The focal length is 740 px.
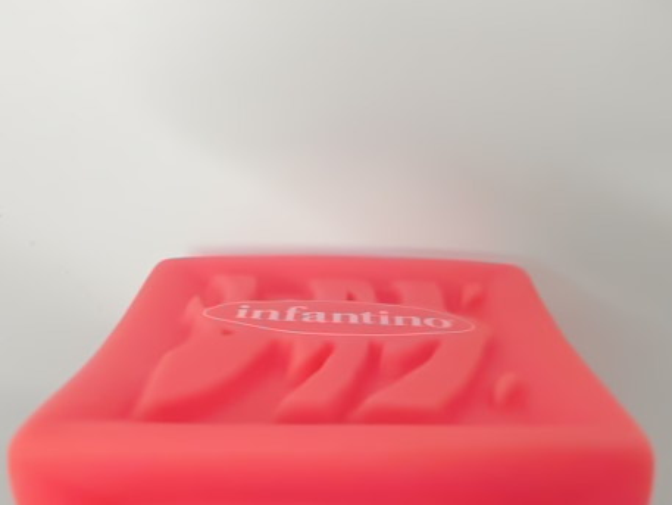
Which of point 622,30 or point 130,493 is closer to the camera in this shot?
point 130,493

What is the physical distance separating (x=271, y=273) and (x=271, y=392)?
0.03m

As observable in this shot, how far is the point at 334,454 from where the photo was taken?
0.223 feet

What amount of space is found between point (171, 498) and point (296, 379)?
0.064ft

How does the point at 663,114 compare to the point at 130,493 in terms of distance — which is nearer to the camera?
the point at 130,493

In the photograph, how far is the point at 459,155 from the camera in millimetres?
109

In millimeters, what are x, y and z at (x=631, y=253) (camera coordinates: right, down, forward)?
(45, 0, 112)

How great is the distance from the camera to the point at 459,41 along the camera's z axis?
0.345ft

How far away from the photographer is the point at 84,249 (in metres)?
0.11

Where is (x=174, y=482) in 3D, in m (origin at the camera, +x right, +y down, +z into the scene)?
(-0.015, 0.021, 0.068)

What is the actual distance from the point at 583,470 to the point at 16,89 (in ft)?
0.29

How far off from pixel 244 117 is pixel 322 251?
0.075ft

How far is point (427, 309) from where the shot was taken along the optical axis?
0.10 meters

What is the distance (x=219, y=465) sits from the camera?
6.8 cm

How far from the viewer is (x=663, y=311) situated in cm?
11.4

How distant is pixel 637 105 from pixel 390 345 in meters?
0.05

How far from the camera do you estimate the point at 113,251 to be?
0.373 feet

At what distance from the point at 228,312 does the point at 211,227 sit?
2.3 cm

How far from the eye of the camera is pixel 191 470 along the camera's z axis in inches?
2.66

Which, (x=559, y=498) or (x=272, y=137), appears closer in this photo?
(x=559, y=498)

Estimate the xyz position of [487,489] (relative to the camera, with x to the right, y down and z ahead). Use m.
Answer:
(0.014, 0.022, 0.068)
